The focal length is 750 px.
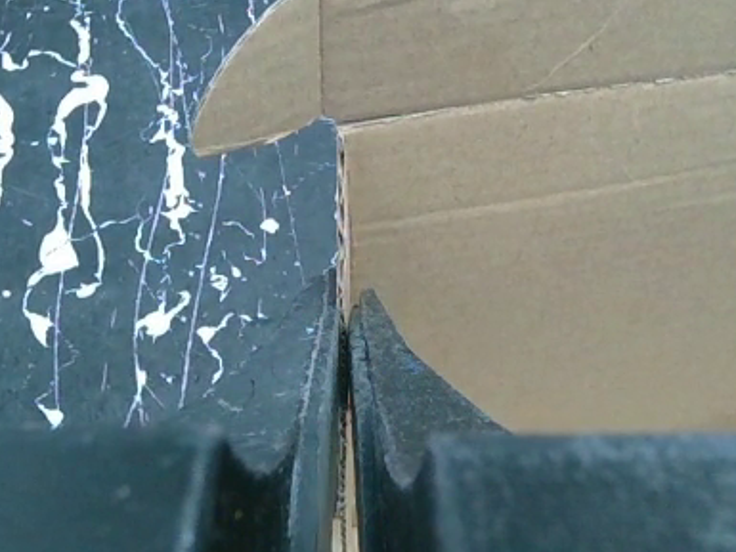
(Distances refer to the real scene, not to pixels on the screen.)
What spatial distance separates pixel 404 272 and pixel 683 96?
0.215 feet

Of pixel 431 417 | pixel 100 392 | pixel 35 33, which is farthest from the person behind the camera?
pixel 35 33

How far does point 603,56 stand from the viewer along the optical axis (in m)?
0.133

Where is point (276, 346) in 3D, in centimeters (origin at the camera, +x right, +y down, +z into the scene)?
(-1.3, 1.0, 11.0)

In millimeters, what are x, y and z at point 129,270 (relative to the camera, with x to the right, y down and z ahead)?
(-89, -2, 279)

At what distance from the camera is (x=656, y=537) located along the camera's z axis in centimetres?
3.3

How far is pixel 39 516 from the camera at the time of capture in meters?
0.033

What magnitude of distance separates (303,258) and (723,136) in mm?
166

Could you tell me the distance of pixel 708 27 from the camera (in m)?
0.135

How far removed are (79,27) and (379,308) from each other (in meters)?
0.261

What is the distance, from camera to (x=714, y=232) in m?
0.179

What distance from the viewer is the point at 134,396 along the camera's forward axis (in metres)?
0.260

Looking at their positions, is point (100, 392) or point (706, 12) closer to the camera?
point (706, 12)

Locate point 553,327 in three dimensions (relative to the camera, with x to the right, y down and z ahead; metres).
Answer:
(0.046, 0.013, 0.189)

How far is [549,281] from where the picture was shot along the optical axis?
175 millimetres

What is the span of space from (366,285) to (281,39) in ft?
0.190

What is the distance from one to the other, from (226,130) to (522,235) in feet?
0.226

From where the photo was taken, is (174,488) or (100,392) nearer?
(174,488)

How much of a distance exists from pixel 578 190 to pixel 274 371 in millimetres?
85

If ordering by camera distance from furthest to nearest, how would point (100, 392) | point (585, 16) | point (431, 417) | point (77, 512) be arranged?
1. point (100, 392)
2. point (585, 16)
3. point (431, 417)
4. point (77, 512)

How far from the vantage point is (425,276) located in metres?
0.161

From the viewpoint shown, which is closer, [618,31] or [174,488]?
[174,488]

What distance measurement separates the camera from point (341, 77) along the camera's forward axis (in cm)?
12.3
